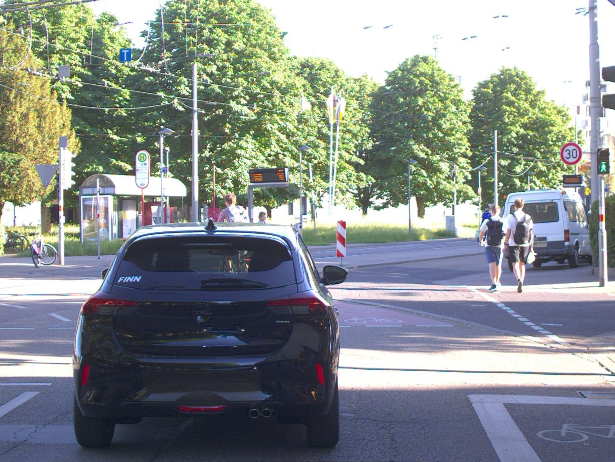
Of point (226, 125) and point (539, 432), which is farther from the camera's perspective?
point (226, 125)

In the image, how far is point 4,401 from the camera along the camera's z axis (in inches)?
416

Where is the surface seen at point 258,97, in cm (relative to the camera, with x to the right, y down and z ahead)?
(-249, -667, 6615)

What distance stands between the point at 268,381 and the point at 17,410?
10.1ft

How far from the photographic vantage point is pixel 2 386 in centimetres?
1141

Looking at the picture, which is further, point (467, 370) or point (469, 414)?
point (467, 370)

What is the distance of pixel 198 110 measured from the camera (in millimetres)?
66126

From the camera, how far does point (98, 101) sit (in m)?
67.3

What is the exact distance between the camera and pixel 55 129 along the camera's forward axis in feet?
181

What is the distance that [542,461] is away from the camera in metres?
8.25

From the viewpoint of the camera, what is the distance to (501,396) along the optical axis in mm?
11067

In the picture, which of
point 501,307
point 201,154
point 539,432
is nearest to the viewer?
point 539,432

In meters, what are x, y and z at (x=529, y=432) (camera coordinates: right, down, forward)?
(1.55, 1.40, 9.22)

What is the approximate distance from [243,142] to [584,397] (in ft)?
187

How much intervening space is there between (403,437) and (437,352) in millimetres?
5637

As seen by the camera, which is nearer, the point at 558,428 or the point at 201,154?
the point at 558,428

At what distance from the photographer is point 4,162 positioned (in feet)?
177

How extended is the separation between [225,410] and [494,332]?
985 centimetres

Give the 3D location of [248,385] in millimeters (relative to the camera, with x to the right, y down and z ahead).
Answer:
(-346, 903, 7755)

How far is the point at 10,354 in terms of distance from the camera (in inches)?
550

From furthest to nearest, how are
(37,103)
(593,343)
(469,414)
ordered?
(37,103)
(593,343)
(469,414)

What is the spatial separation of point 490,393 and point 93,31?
58022mm

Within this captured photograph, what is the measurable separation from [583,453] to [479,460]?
71cm
